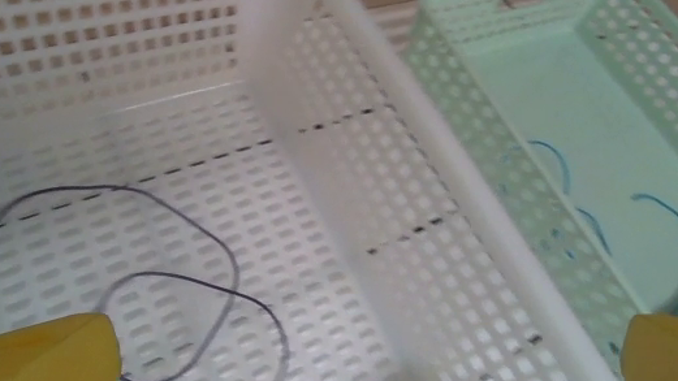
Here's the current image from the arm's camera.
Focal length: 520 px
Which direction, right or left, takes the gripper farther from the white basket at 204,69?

Right.

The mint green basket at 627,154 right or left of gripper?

Right.

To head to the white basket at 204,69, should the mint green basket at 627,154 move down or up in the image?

Up.

